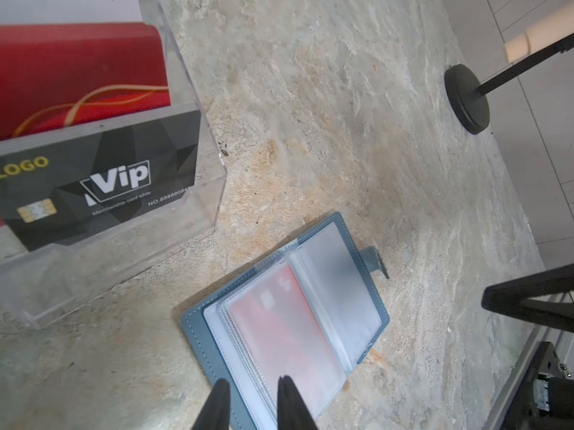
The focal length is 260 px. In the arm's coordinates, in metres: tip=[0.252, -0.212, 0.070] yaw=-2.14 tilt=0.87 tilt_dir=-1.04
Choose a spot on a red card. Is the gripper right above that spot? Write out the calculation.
Red card: at (280, 329)
Where the gripper would land: (199, 369)
Offset right in the image ≈ 0.048 m
Offset up in the image ≈ 0.019 m
Image right, in the arm's axes = (cos(yaw), sin(yaw)) = (cos(-2.14), sin(-2.14)) = (-0.539, -0.842)
Image up, in the arm's axes = (-sin(yaw), cos(yaw)) = (0.842, -0.539)
Move = offset right * image right + offset up * image up = 0.048 * (-0.539, -0.842) + 0.019 * (0.842, -0.539) = (-0.010, -0.051) m
Target = tip + move = (0.252, -0.212) + (-0.010, -0.051) = (0.242, -0.263) m
Distance to move = sqrt((-0.010)^2 + (-0.051)^2) = 0.052 m
Lined up (within 0.02 m)? 0.052 >= 0.02, so no
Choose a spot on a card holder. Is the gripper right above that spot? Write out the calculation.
Card holder: at (194, 323)
Where the gripper would land: (199, 369)
Offset right in the image ≈ -0.006 m
Offset up in the image ≈ 0.024 m
Image right, in the arm's axes = (cos(yaw), sin(yaw)) = (cos(-2.14), sin(-2.14)) = (-0.539, -0.842)
Image up, in the arm's axes = (-sin(yaw), cos(yaw)) = (0.842, -0.539)
Move = offset right * image right + offset up * image up = -0.006 * (-0.539, -0.842) + 0.024 * (0.842, -0.539) = (0.023, -0.008) m
Target = tip + move = (0.252, -0.212) + (0.023, -0.008) = (0.275, -0.220) m
Distance to move = sqrt(0.023^2 + (-0.008)^2) = 0.024 m
Lined up (within 0.02 m)? 0.024 >= 0.02, so no
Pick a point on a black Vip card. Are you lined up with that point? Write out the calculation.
Black Vip card: at (106, 186)
Where the gripper would land: (199, 369)
Offset right in the image ≈ -0.057 m
Offset up in the image ≈ 0.078 m
Image right, in the arm's axes = (cos(yaw), sin(yaw)) = (cos(-2.14), sin(-2.14)) = (-0.539, -0.842)
Image up, in the arm's axes = (-sin(yaw), cos(yaw)) = (0.842, -0.539)
Move = offset right * image right + offset up * image up = -0.057 * (-0.539, -0.842) + 0.078 * (0.842, -0.539) = (0.096, 0.006) m
Target = tip + move = (0.252, -0.212) + (0.096, 0.006) = (0.348, -0.206) m
Distance to move = sqrt(0.096^2 + 0.006^2) = 0.096 m
Lined up (within 0.02 m)? 0.096 >= 0.02, so no
